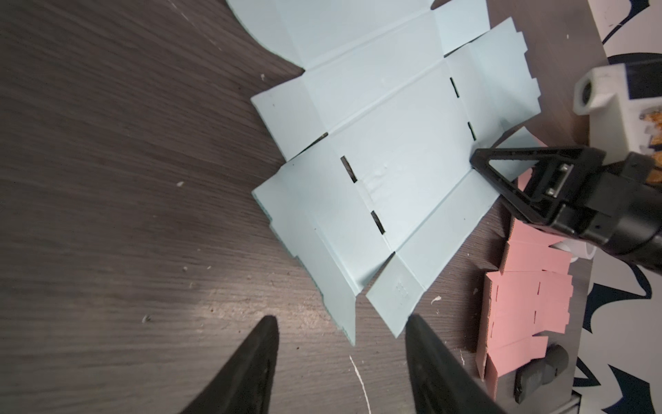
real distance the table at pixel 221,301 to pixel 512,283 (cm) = 37
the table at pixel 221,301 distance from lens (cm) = 13
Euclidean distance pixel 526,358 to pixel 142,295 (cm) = 51
